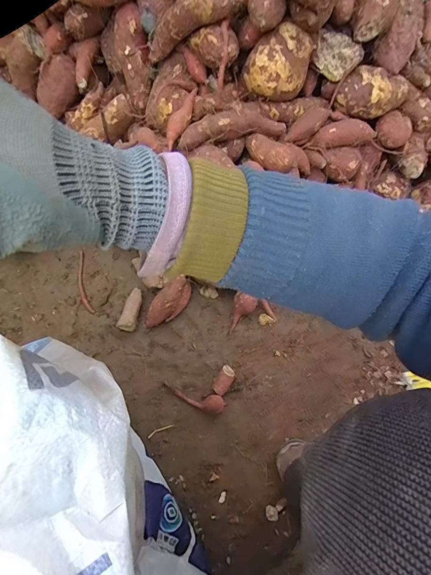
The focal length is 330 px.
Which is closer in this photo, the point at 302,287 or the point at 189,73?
the point at 302,287

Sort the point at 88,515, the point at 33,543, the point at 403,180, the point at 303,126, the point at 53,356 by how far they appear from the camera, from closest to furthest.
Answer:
the point at 33,543, the point at 88,515, the point at 53,356, the point at 303,126, the point at 403,180

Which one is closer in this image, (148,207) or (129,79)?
(148,207)

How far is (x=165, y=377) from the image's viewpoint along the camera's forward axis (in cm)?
57.4

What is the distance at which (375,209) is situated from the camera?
0.656 feet

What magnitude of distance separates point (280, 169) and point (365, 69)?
21.8 cm

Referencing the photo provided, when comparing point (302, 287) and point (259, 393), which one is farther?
point (259, 393)

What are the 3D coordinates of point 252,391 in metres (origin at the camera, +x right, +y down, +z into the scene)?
(0.063, 0.176, 0.568)

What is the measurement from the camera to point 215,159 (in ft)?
1.579

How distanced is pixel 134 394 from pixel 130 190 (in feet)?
1.581

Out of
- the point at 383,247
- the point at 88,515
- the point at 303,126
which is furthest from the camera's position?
the point at 303,126

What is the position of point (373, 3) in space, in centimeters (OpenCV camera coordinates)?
(22.4, -40.1, 47.4)

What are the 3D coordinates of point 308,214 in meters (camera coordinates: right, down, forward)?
(0.051, -0.040, 0.185)

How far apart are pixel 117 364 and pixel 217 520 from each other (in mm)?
283

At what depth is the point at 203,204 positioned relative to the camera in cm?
16.1

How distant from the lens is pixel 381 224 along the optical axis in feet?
0.643

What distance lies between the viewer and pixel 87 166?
0.450 feet

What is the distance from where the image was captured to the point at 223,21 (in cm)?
46.4

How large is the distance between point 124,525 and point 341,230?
0.626 ft

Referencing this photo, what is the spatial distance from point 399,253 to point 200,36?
1.538 ft

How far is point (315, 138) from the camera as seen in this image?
55.2cm

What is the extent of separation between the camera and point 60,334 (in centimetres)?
59.2

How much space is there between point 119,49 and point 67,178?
54.0 cm
